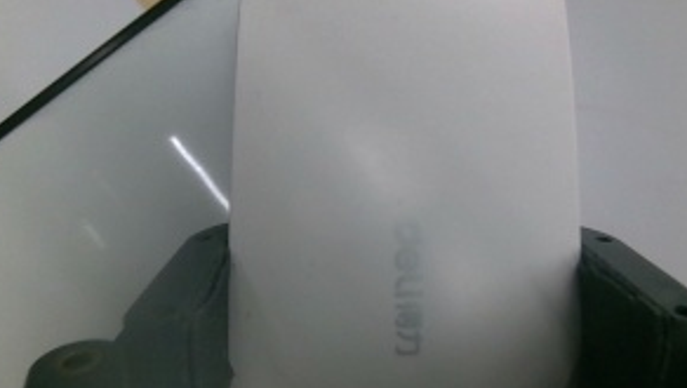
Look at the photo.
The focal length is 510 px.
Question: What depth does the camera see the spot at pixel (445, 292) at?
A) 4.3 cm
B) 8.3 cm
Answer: B) 8.3 cm

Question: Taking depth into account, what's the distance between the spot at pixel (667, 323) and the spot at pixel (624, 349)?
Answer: 0.9 cm

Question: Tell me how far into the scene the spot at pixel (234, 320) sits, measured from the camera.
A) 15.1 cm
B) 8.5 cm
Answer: B) 8.5 cm

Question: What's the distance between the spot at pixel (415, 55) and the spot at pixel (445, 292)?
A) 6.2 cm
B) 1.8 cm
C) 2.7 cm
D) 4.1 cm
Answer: D) 4.1 cm

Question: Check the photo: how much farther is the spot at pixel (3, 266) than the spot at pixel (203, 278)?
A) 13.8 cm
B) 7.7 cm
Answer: A) 13.8 cm

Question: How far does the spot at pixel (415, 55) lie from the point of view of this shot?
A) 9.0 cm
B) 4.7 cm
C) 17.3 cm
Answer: A) 9.0 cm

